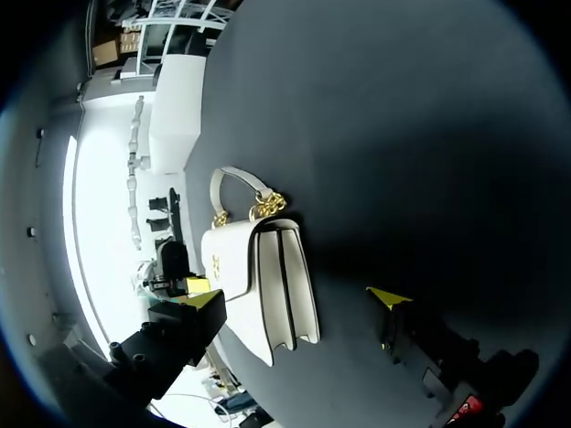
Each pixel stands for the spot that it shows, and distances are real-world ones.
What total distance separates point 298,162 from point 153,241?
2.89m

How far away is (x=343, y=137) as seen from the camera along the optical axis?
0.405 feet

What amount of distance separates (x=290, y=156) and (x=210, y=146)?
279 mm

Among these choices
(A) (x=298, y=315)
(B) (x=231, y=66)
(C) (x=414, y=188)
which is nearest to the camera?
(C) (x=414, y=188)

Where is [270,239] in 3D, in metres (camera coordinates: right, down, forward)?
(-0.012, 0.020, 0.149)

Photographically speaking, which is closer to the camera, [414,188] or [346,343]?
[414,188]

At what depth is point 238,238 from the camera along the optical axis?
0.515ft

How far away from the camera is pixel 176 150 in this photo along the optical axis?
50.1 centimetres

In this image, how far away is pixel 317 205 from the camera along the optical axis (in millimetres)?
151

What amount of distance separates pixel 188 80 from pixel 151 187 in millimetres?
2654

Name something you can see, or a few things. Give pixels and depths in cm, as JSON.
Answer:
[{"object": "bag", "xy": [265, 286], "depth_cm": 14.3}]

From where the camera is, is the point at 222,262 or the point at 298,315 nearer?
the point at 298,315

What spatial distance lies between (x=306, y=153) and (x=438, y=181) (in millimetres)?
106

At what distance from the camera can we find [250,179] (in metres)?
0.21

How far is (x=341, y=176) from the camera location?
5.11 inches

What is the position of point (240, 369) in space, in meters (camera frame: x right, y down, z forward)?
(-0.164, 0.533, 0.496)

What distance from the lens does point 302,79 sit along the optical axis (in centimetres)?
14.6

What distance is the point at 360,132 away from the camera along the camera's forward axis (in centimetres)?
11.3
